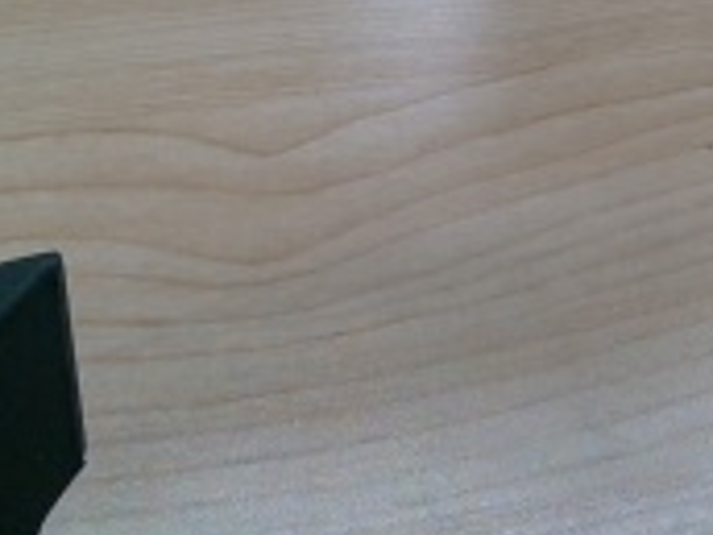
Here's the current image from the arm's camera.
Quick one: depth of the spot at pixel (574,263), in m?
The spot at pixel (574,263) sits about 0.146 m away.
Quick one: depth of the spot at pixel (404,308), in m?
The spot at pixel (404,308) sits about 0.142 m away.
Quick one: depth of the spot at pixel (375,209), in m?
The spot at pixel (375,209) sits about 0.156 m away.
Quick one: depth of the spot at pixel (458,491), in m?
The spot at pixel (458,491) sits about 0.123 m away.
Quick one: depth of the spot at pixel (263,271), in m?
The spot at pixel (263,271) sits about 0.149 m away.
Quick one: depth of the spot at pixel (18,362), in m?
The spot at pixel (18,362) sits about 0.083 m away.
